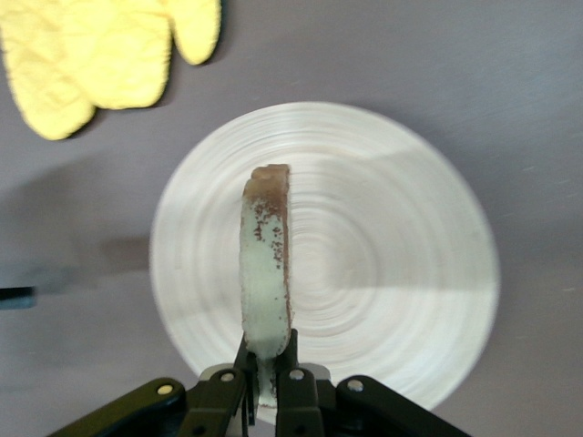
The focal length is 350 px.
Between the toast at pixel column 267, row 264 and the plate at pixel column 392, row 264, how much farther out is the latter?
1. 0.092 metres
2. 0.190 metres
Answer: 2
What's the spatial distance between the plate at pixel column 392, row 264 and point column 59, row 248?
1. 0.788 metres
2. 1.133 metres
3. 0.382 metres
4. 0.549 metres
Answer: 3
How far are point column 135, row 66 and point column 418, row 119 from each other?
1. 0.267 metres
2. 0.430 metres
Answer: 1
